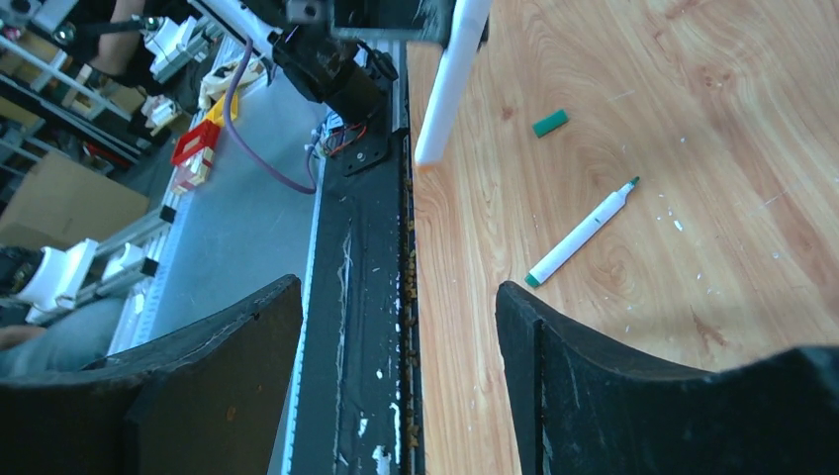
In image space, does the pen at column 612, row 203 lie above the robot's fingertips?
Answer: yes
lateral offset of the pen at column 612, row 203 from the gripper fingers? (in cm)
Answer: 15cm to the right
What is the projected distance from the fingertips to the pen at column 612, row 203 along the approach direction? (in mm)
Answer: approximately 135mm
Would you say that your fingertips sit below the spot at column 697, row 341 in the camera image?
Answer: no
